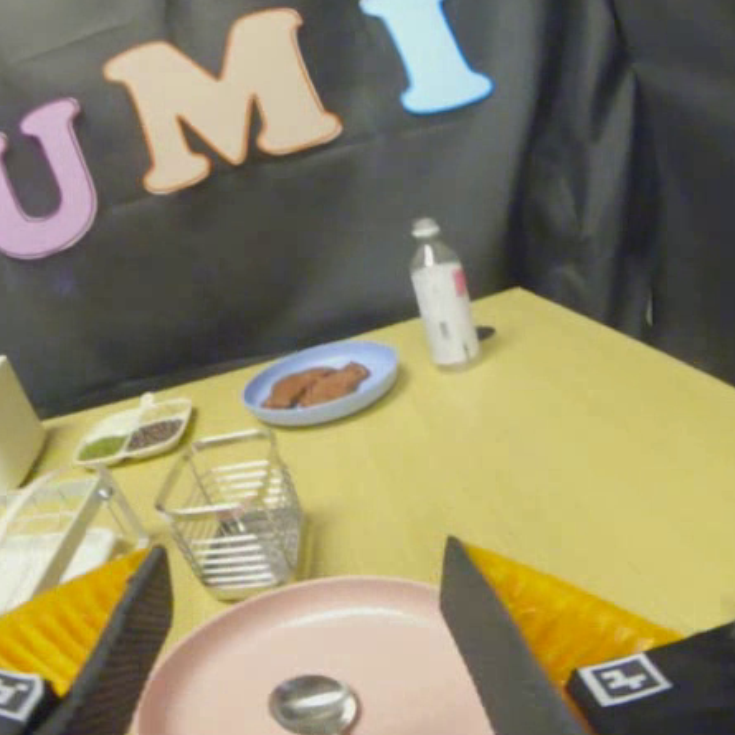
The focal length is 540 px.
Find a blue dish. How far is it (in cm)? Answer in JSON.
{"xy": [352, 350], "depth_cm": 71.2}
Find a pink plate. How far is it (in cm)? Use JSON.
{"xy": [352, 626], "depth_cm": 28.6}
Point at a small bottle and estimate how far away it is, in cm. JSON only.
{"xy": [440, 276], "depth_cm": 58.1}
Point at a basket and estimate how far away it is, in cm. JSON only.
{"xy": [256, 540], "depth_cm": 34.6}
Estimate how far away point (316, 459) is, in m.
0.52
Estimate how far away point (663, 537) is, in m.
0.29
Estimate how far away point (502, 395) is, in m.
0.53
